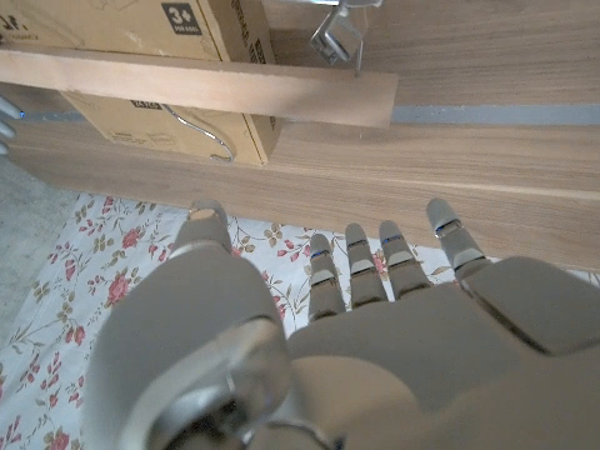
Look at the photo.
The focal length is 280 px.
Query: Which is nearest the camera out of the spot at [4, 344] and the spot at [19, 23]?
Result: spot at [19, 23]
Query: Find out if the spot at [243, 120] is farther than 10 centimeters from the camera
Result: Yes
Query: How much more distant from the viewpoint is the spot at [325, 155] than the spot at [370, 121]? (Unit: centimeters) Round it. Just the number.
Result: 17
Query: In terms of distance from the camera, does the spot at [420, 65] exceed the spot at [540, 208]?
Result: No
Query: The spot at [370, 121] is how far from the spot at [420, 65]? (Unit: centimeters) Round it. Just the number.
Result: 9
